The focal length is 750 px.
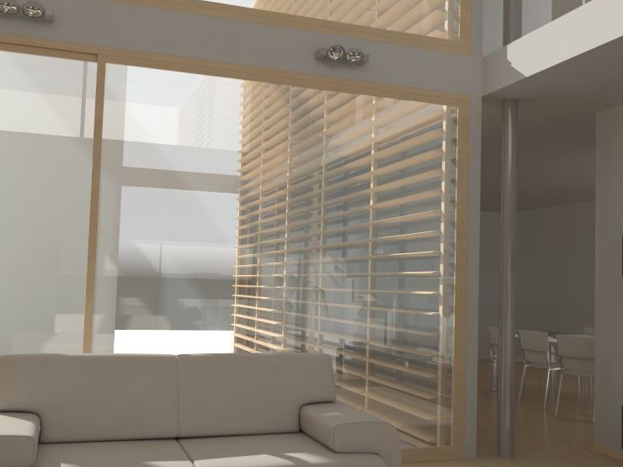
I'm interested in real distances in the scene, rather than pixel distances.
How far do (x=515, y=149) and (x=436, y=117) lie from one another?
677mm

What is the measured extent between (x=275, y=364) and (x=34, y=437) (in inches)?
53.5

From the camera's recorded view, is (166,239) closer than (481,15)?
Yes

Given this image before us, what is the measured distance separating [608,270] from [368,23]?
105 inches

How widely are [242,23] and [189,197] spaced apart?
124 cm

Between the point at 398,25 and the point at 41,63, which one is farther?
the point at 398,25

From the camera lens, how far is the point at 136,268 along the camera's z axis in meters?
4.75

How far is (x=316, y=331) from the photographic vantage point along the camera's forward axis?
16.7 ft

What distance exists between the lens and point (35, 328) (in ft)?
15.0

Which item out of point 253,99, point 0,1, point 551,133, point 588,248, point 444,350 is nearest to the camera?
point 0,1

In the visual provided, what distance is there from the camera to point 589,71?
4879mm

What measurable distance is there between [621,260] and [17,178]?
4.32 meters

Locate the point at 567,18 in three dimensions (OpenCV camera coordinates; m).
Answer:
(1.62, -1.36, 4.68)

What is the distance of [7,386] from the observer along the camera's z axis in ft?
12.1

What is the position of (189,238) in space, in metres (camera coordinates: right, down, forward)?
(-0.79, 0.03, 4.87)

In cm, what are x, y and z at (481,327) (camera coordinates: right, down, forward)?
(309, 172, 1350)

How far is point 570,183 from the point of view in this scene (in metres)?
9.93

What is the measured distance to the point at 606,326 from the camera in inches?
227

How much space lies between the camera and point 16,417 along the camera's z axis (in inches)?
139

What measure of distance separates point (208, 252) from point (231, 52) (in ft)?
4.43

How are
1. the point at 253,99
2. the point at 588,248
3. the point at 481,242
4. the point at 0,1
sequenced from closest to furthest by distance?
the point at 0,1 < the point at 253,99 < the point at 588,248 < the point at 481,242

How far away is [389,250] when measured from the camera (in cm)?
531
